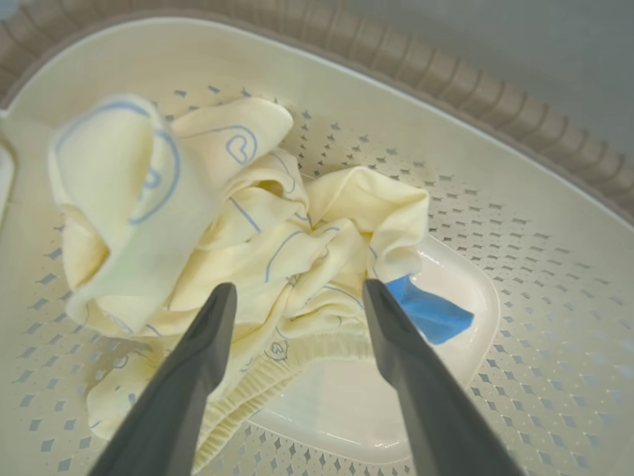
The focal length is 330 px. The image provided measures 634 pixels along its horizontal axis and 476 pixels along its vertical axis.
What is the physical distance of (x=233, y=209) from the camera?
144 millimetres

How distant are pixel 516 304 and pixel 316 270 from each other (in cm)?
16.3

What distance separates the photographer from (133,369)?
186 millimetres

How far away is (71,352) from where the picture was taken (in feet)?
0.540

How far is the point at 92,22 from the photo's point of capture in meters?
0.085

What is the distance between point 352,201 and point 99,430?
19.4cm

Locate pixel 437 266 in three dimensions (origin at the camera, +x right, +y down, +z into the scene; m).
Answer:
(0.094, 0.022, 0.261)

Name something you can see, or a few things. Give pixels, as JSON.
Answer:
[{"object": "clothes", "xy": [189, 218]}]

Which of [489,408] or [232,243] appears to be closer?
[232,243]

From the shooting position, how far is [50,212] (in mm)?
122

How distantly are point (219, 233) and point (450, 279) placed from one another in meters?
0.197

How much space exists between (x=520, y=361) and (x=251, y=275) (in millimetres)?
207

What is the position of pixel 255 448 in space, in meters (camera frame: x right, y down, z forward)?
(-0.044, 0.152, 0.232)

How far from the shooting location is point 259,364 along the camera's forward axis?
0.718 ft

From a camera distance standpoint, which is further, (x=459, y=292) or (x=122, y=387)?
(x=459, y=292)

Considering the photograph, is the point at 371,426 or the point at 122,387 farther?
the point at 371,426

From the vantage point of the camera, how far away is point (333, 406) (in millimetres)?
259

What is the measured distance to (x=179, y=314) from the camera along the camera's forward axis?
6.52 inches
